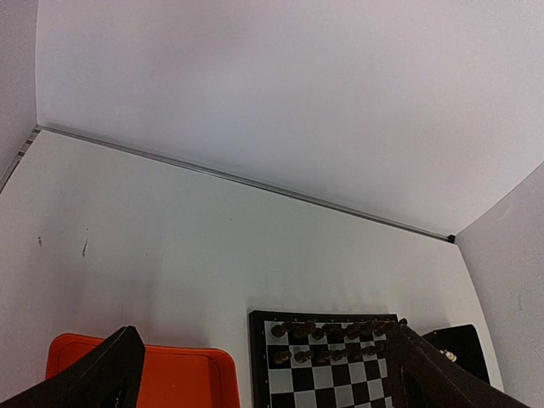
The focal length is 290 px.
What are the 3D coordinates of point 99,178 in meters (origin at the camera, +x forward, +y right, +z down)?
(0.384, -0.246, -0.032)

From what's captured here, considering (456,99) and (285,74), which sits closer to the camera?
(285,74)

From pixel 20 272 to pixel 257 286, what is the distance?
0.317 metres

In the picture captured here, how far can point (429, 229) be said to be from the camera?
30.10 inches

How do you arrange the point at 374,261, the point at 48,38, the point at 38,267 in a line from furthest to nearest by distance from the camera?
the point at 374,261, the point at 48,38, the point at 38,267

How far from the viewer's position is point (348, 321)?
405mm

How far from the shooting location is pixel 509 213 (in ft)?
2.126

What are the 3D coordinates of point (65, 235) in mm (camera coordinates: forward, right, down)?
(309, -255, 45)

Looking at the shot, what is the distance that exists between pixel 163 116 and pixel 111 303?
28.8 cm

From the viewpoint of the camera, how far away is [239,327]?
346mm

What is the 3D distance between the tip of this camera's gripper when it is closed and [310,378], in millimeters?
296

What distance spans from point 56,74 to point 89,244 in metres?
0.268

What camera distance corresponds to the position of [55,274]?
0.275 m

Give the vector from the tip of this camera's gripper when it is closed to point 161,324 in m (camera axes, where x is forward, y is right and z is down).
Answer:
(0.212, -0.121, 0.094)

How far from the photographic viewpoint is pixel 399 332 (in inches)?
3.38

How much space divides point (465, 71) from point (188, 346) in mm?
588

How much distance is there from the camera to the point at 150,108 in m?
0.413

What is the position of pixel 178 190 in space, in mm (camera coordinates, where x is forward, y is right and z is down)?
(440, -134, -14)

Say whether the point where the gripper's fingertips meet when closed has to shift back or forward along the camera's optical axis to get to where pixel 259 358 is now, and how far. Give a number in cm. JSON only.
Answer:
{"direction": "forward", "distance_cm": 22.3}

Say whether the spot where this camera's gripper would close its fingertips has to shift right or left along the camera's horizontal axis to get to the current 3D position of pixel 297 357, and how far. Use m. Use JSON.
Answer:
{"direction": "right", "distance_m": 0.044}

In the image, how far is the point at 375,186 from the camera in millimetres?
594

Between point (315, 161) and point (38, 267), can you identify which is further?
point (315, 161)

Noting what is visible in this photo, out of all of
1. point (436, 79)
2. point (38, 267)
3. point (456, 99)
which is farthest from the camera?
point (456, 99)

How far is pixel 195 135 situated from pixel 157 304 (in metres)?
0.274

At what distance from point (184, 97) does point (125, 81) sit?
0.096 metres

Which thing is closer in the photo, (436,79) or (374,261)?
(436,79)

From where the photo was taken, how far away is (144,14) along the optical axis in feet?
0.984
